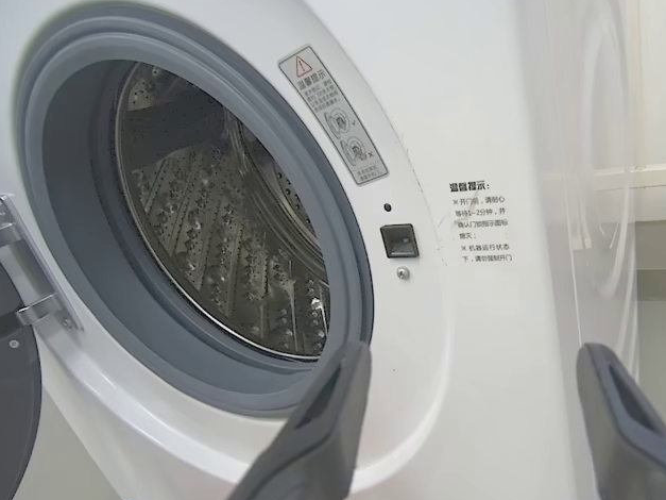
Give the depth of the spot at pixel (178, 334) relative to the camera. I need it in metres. 0.529
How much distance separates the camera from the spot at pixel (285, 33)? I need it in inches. 11.1
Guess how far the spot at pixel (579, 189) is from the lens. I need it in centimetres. 28.5
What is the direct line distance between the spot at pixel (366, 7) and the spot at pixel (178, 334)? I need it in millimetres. 383
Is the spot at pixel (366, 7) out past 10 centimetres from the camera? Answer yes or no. Yes
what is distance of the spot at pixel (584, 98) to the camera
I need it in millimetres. 300
